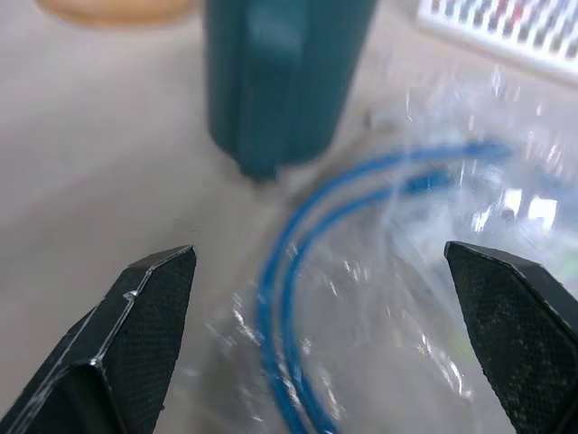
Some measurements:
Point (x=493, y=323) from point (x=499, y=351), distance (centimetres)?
0.6 centimetres
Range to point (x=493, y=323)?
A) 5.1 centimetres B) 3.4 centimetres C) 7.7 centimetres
C
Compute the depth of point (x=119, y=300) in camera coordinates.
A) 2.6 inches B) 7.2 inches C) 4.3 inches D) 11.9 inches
A
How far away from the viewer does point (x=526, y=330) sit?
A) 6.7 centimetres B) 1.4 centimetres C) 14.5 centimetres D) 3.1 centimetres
A
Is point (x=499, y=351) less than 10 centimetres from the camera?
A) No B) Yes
B
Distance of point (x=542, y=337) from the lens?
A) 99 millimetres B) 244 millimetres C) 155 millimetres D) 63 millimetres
D
